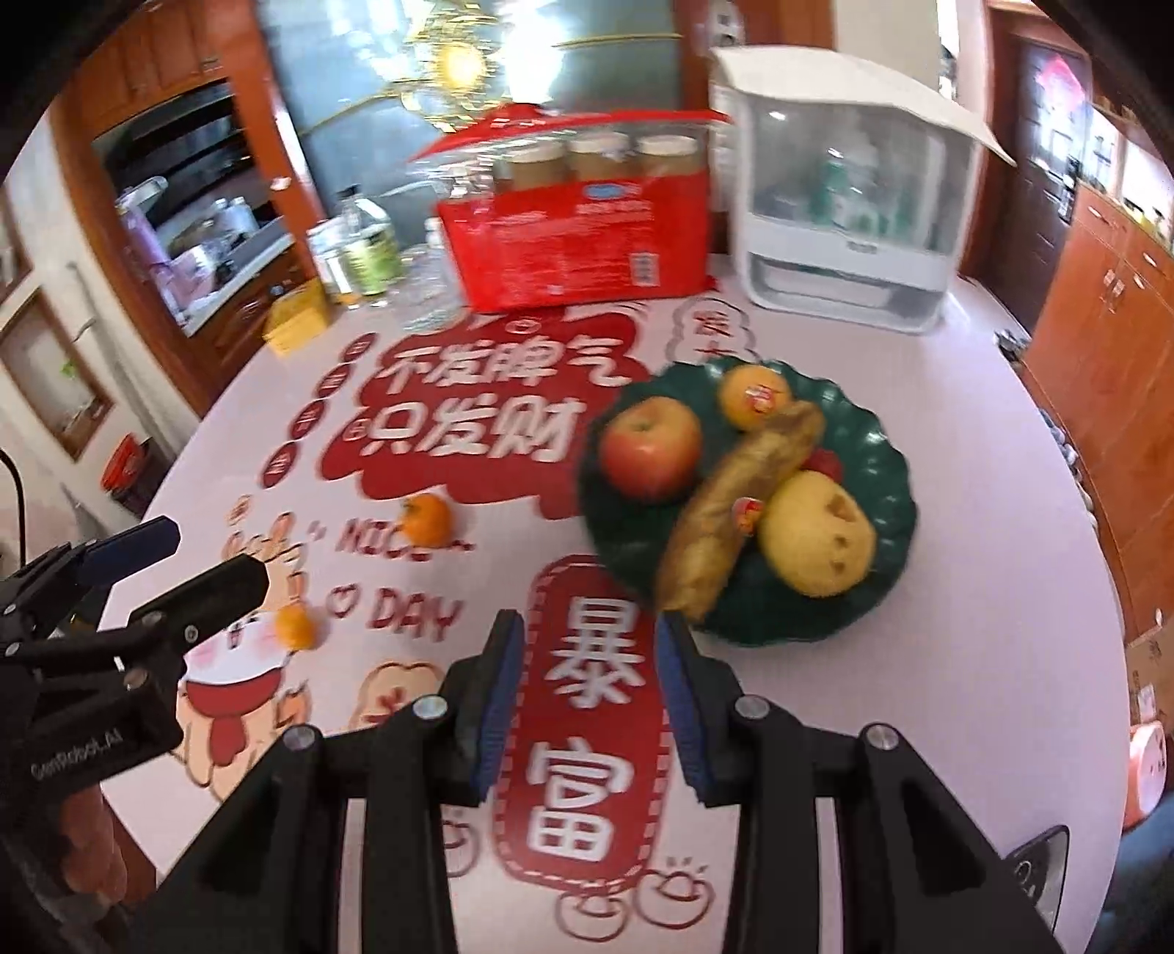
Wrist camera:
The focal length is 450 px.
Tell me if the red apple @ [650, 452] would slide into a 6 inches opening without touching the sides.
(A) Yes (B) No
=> A
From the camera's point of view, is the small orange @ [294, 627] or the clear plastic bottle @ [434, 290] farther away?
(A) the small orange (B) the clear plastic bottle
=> B
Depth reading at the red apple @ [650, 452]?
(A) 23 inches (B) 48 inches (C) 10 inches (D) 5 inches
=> C
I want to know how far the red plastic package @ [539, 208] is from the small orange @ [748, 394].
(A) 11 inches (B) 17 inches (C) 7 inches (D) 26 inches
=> A
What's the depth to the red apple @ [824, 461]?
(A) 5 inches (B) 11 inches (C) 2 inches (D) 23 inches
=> B
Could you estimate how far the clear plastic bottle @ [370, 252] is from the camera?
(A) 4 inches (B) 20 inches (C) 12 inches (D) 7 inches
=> B
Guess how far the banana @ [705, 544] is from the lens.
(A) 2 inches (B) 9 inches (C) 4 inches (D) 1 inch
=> B
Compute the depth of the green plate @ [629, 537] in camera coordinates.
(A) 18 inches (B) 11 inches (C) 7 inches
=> B
